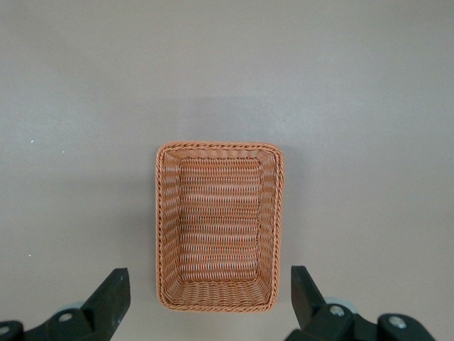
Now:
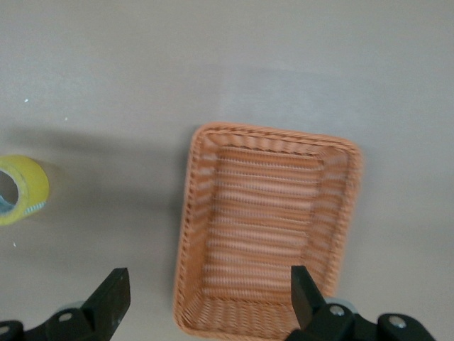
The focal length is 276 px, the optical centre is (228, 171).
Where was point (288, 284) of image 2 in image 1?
[249, 263]
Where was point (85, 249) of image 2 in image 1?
[85, 252]
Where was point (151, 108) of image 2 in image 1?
[126, 136]
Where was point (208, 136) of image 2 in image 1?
[167, 152]
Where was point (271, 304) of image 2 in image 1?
[237, 281]
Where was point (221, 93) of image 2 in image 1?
[177, 119]
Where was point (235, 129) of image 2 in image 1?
[187, 145]
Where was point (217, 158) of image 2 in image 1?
[179, 169]
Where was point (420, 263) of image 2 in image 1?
[352, 235]
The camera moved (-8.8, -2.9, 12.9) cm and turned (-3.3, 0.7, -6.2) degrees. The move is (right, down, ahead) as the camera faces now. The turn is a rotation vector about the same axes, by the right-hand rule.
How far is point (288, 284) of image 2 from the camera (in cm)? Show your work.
Same point in image 1: (249, 263)
Lens distortion: small
Without the rotation = (249, 263) rotated by (3.3, -0.7, 6.2) degrees = (236, 247)
Disparity in x = 236 - 288 = -52 px
Pixels from centre = 236 - 228 = 8 px
Depth = (focal length * move right - pixels from centre * move ahead) / disparity = (276 * (-8.8) - 8 * 12.9) / (-52) = (-2428.8 - 103.2) / (-52) = -2532 / (-52) = 48.7 cm
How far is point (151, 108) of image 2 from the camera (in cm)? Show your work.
Same point in image 1: (126, 136)
Lens distortion: small
Without the rotation = (126, 136) rotated by (3.3, -0.7, 6.2) degrees = (126, 108)
Disparity in x = 126 - 151 = -25 px
Pixels from centre = 126 - 228 = -102 px
Depth = (focal length * move right - pixels from centre * move ahead) / disparity = (276 * (-8.8) - (-102) * 12.9) / (-25) = (-2428.8 - (-1315.8)) / (-25) = -1113 / (-25) = 44.5 cm
